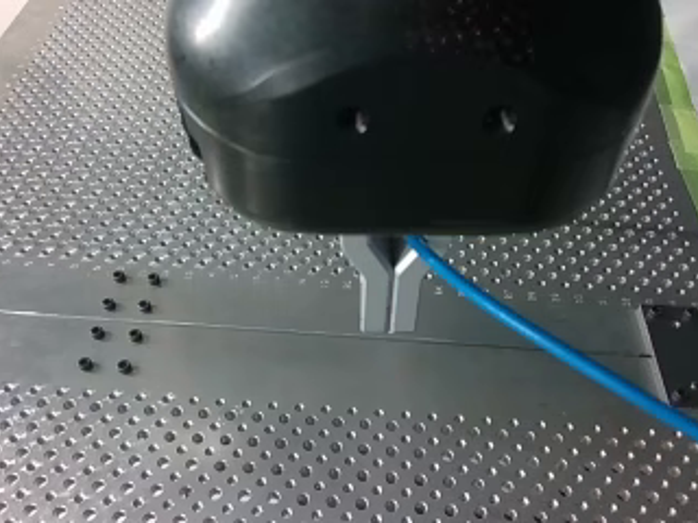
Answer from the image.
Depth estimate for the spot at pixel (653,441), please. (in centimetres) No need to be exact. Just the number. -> 49
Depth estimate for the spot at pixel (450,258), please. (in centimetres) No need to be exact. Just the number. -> 60
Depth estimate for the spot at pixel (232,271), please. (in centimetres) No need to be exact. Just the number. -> 58
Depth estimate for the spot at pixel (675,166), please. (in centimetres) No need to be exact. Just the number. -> 70
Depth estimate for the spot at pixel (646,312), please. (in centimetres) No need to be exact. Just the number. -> 56
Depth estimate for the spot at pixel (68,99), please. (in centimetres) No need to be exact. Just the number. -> 75
